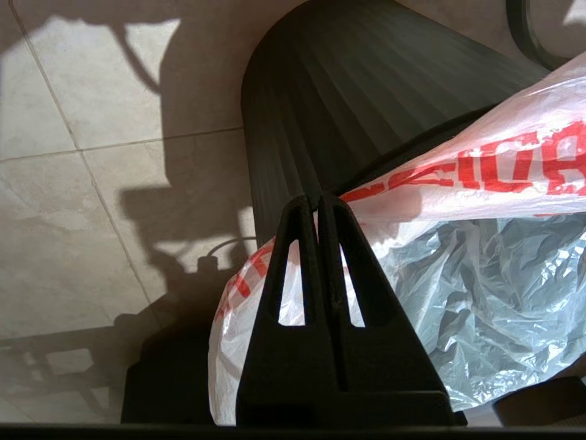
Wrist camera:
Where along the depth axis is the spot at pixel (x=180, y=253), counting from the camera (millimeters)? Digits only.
518

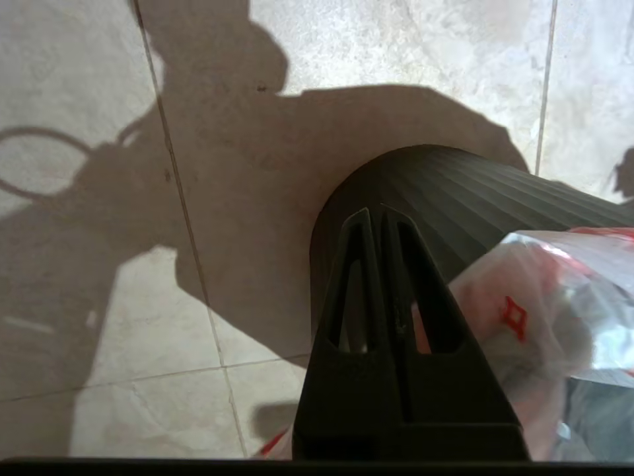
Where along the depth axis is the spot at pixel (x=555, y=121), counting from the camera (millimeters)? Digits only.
353

